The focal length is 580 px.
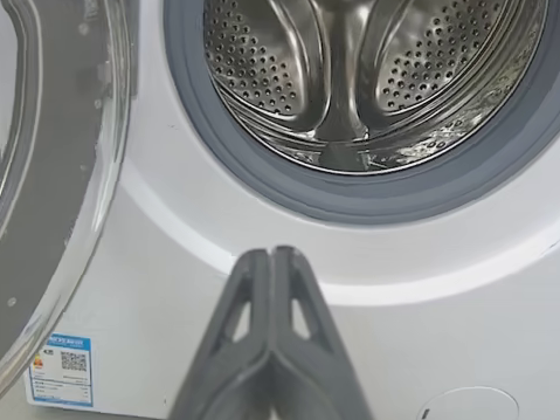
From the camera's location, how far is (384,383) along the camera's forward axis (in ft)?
2.02

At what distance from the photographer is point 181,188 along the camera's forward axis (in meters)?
0.52

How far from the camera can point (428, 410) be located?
63.8 cm

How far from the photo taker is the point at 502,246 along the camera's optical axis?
538mm

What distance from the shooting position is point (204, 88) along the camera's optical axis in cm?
47.3

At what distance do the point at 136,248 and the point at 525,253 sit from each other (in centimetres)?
35.9

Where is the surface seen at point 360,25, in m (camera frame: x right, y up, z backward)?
(0.112, 0.260, -0.823)

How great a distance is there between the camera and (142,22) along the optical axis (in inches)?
17.42

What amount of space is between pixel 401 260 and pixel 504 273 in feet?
0.31

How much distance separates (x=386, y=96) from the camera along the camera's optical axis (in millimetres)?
876

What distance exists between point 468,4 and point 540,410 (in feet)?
1.77

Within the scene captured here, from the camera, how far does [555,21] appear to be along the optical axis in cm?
45.7

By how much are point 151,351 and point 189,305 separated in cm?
8.0

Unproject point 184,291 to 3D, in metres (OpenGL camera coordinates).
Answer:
(-0.093, -0.079, -0.554)

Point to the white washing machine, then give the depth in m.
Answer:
[545, 294], 0.548 m
